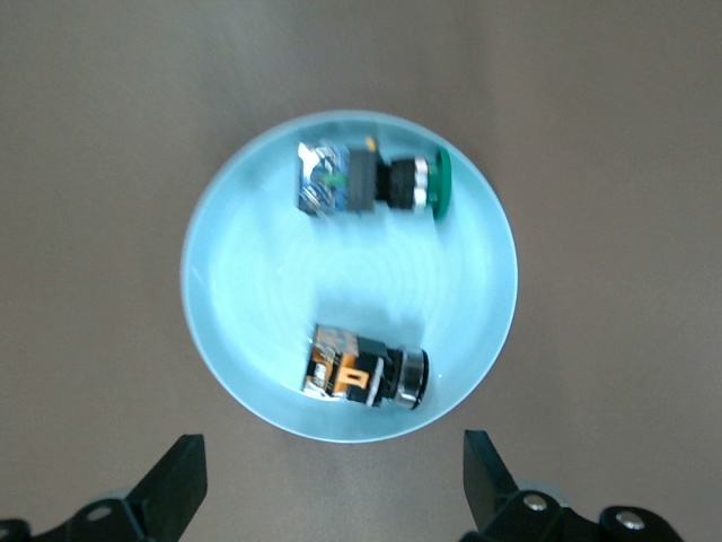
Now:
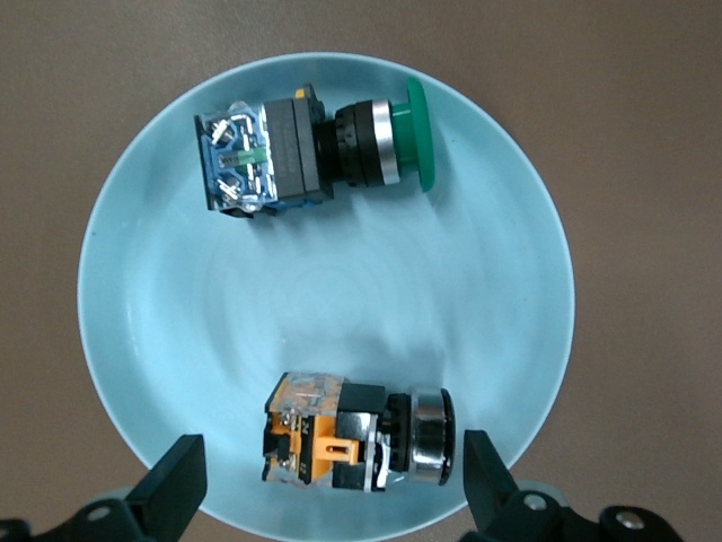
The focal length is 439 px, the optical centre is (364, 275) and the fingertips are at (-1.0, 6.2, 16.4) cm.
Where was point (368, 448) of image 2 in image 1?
[374, 379]
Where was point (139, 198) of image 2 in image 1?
[236, 186]
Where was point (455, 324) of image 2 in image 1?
[435, 310]
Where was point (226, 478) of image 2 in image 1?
[263, 388]
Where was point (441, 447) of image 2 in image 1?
[418, 387]
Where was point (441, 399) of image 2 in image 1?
[422, 356]
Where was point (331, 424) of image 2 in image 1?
[353, 360]
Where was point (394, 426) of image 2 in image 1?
[391, 368]
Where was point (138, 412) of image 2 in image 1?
[208, 334]
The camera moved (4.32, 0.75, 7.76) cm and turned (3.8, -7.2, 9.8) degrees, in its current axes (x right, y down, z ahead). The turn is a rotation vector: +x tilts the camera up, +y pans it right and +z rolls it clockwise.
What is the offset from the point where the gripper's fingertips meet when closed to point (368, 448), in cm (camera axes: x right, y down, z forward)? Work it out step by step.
Match in image 1: (374, 379)
Lens distortion: small
Corrected for the turn = (374, 379) rotated by (-3.8, 7.2, -9.8) degrees = (451, 404)
Shift in x = 451 - 368 = 83 px
Pixels from centre = 451 - 364 = 87 px
Depth = (focal length * move right - pixels from centre * move ahead) / shift = (439 * 4.32 - 87 * 7.76) / 83 = (1896.48 - 675.12) / 83 = 1221.36 / 83 = 14.7 cm
Right of the camera = (x - centre x) * depth / focal length = (368 - 364) * 14.7 / 439 = 0.1 cm
Down from the camera = (y - centre y) * depth / focal length = (448 - 275) * 14.7 / 439 = 5.8 cm
Offset = (right, down, depth) - fingertips = (0.1, 5.8, 14.7) - (-1.0, 6.2, 16.4) = (1.1, -0.4, -1.7) cm
If I closed now, would that point be between the fingertips? yes
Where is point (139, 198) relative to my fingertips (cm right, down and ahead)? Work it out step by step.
Match in image 1: (236, 186)
Lens distortion: small
Corrected for the turn = (236, 186) rotated by (-3.8, 7.2, -9.8) degrees = (285, 235)
Shift in x = 285 - 139 = 146 px
Pixels from centre = 285 - 364 = -79 px
Depth = (focal length * move right - pixels from centre * move ahead) / shift = (439 * 4.32 - (-79) * 7.76) / 146 = (1896.48 - (-613.04)) / 146 = 2509.52 / 146 = 17.2 cm
Right of the camera = (x - centre x) * depth / focal length = (139 - 364) * 17.2 / 439 = -8.8 cm
Down from the camera = (y - centre y) * depth / focal length = (198 - 275) * 17.2 / 439 = -3.0 cm
Offset = (right, down, depth) - fingertips = (-8.8, -3.0, 17.2) - (-1.0, 6.2, 16.4) = (-7.8, -9.2, 0.8) cm
If I closed now, would that point be between the fingertips? no
